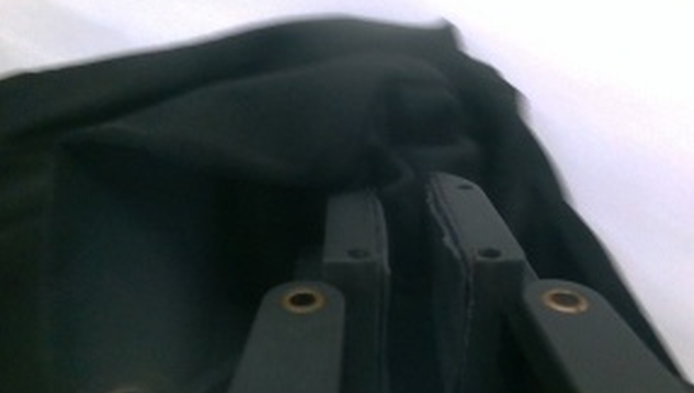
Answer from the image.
### Depth to pixel [619, 86], please.
19.1 cm

### please estimate depth for pixel [137, 316]
12.0 cm

### Estimate the distance that separates pixel [513, 110] and pixel [137, 316].
12.5 cm

### How far away does pixel [513, 110] sit from the point where this was shot?
16.9 cm

### Please compare pixel [496, 311] and pixel [251, 243] and say which is nearer to the camera.
Pixel [496, 311]

### How far back from the lens is pixel [518, 69]?
19.7 cm

### depth of pixel [355, 93]
13.0 cm

### How long would a straight line from pixel [518, 69] to pixel [251, 243] be?
12.4 cm

